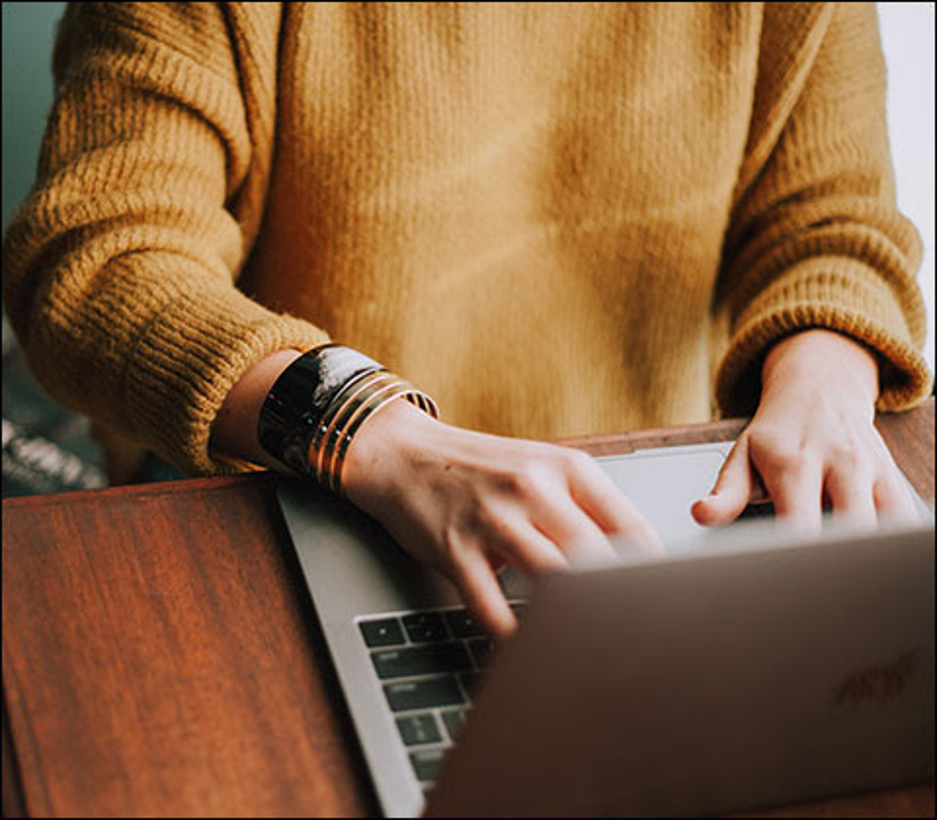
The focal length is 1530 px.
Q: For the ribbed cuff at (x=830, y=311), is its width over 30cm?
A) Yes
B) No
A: B) No
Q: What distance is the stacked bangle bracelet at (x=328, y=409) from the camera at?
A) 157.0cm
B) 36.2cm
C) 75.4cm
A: C) 75.4cm
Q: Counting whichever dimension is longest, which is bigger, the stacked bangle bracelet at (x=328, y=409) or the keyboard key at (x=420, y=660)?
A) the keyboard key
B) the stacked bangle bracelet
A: B) the stacked bangle bracelet
